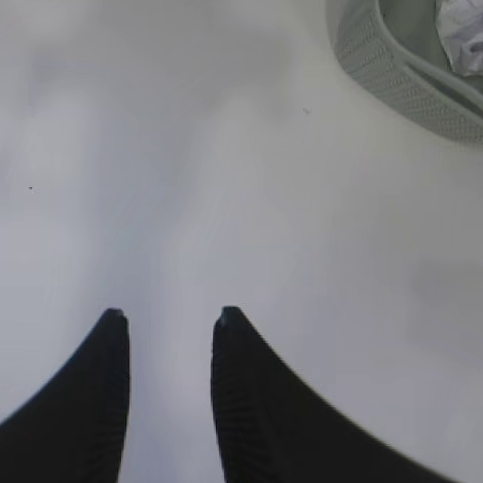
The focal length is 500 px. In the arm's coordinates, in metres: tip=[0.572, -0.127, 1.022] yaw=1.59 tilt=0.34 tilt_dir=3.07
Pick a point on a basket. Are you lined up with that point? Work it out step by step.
Basket: pixel (403, 67)
Where the gripper would land: (152, 223)
Offset right in the image ≈ 0.133 m
Offset up in the image ≈ 0.090 m
Image right, in the arm's axes = (cos(yaw), sin(yaw)) = (cos(1.59), sin(1.59)) = (-0.019, 1.000)
Image up, in the arm's axes = (-sin(yaw), cos(yaw)) = (-1.000, -0.019)
Move = offset right * image right + offset up * image up = 0.133 * (-0.019, 1.000) + 0.090 * (-1.000, -0.019) = (-0.093, 0.131) m
Goal = tip + move = (0.572, -0.127) + (-0.093, 0.131) = (0.479, 0.004) m
Distance to move = sqrt((-0.093)^2 + 0.131^2) = 0.161 m
Lined up (within 0.02 m)? 0.161 >= 0.02, so no
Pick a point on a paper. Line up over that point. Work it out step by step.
Paper: pixel (470, 26)
Where the gripper would land: (152, 223)
Offset right in the image ≈ 0.209 m
Offset up in the image ≈ 0.130 m
Image right, in the arm's axes = (cos(yaw), sin(yaw)) = (cos(1.59), sin(1.59)) = (-0.019, 1.000)
Image up, in the arm's axes = (-sin(yaw), cos(yaw)) = (-1.000, -0.019)
Move = offset right * image right + offset up * image up = 0.209 * (-0.019, 1.000) + 0.130 * (-1.000, -0.019) = (-0.134, 0.207) m
Goal = tip + move = (0.572, -0.127) + (-0.134, 0.207) = (0.438, 0.080) m
Distance to move = sqrt((-0.134)^2 + 0.207^2) = 0.247 m
Already lined up (within 0.02 m)? 0.247 >= 0.02, so no
